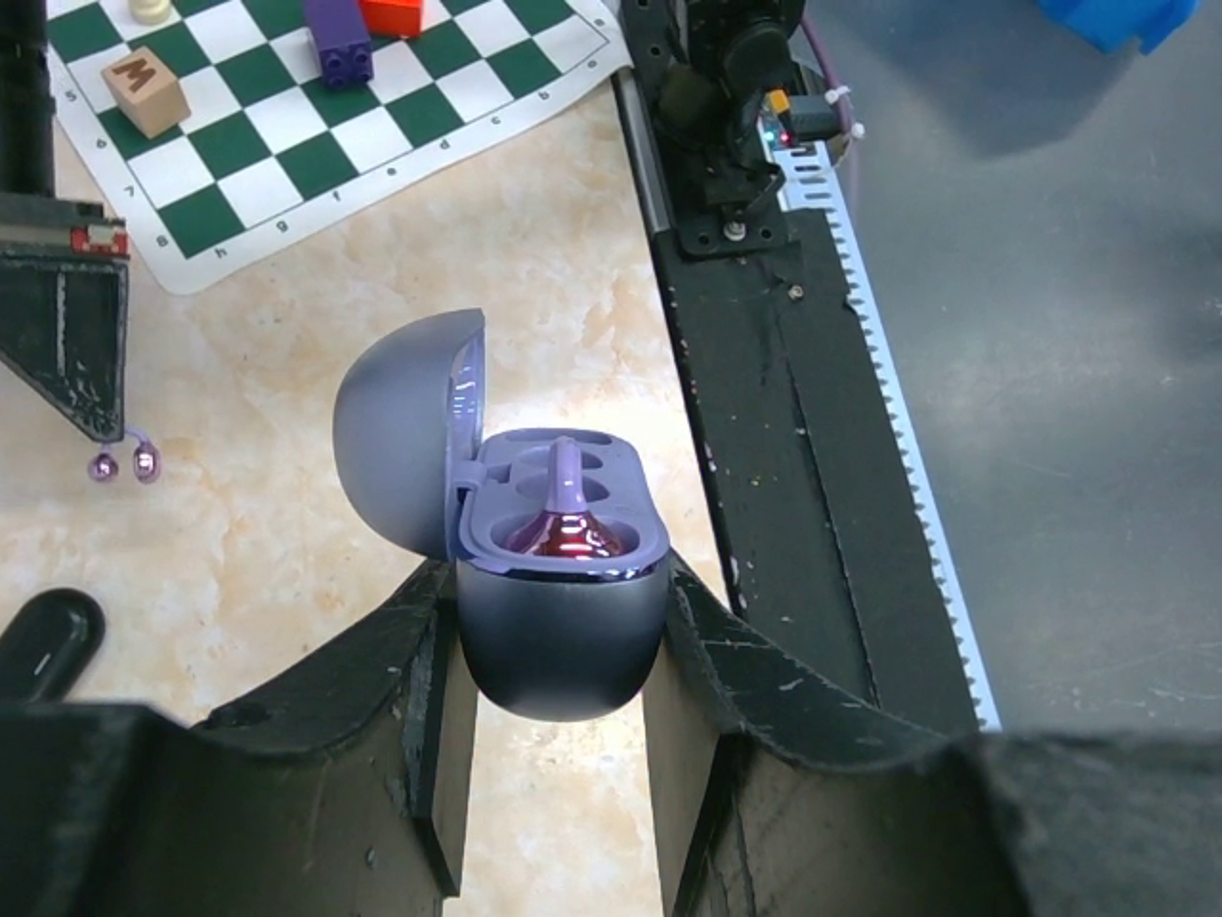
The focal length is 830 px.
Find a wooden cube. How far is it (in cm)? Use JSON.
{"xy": [144, 86], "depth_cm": 45.6}
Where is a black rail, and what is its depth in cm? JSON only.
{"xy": [745, 381], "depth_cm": 48.4}
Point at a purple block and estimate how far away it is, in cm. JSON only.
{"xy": [338, 39], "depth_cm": 47.8}
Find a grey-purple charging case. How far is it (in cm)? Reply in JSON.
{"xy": [560, 640], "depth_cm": 9.6}
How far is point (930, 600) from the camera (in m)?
0.455
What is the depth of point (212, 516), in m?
0.422
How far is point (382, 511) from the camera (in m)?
0.137
